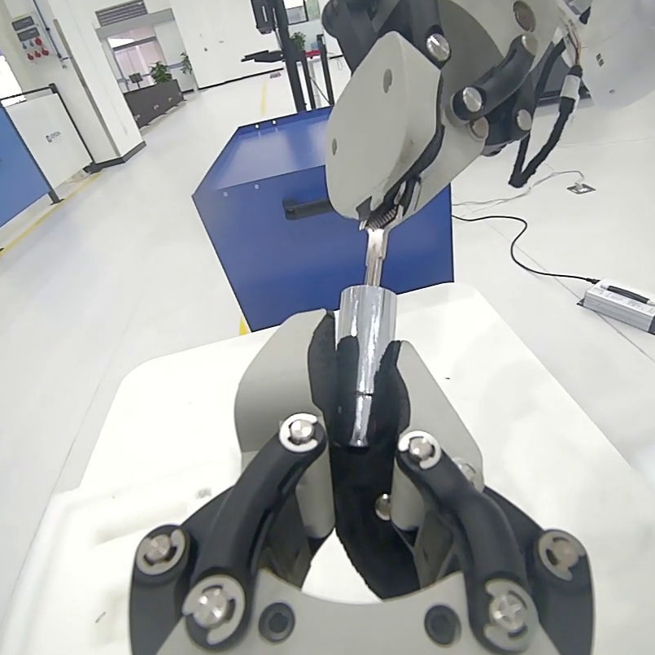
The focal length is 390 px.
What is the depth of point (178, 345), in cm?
175.1
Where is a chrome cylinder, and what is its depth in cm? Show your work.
Pixel: (368, 307)
Opposite edges: (356, 446), (369, 285)
Size in pixels = sqrt((369 - 356)^2 + (446 - 285)^2) = 162 px
Actual size: about 5.1 cm
Depth = focal length * actual size / size in pixels = 390 * 5.1 / 162 = 12.3 cm
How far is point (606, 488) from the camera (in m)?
0.356
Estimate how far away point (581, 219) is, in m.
2.045
